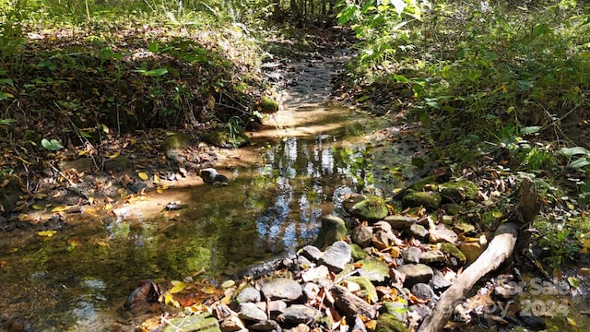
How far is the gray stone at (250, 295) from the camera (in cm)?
293.0
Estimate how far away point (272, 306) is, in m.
2.836
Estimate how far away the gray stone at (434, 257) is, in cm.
348.8
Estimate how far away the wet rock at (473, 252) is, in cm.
360.4
